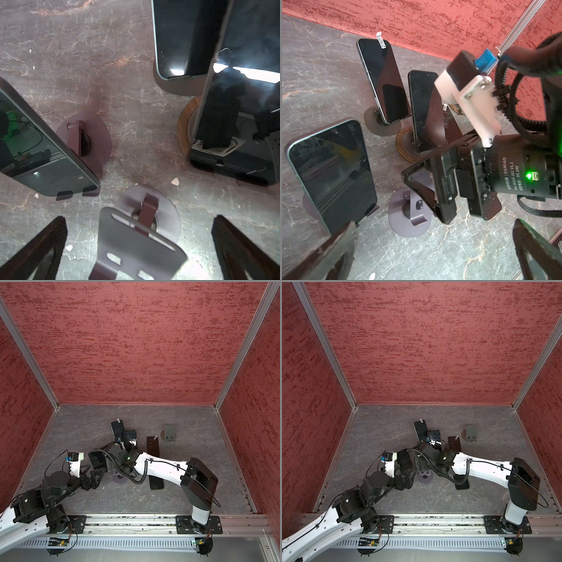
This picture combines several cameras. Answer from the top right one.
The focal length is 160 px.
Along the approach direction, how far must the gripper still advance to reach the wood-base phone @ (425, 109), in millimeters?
241 mm
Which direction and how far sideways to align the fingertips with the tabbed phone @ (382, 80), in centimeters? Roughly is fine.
10 cm to the left
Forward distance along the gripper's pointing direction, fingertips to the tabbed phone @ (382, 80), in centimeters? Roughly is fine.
25 cm
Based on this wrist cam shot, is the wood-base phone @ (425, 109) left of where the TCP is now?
yes
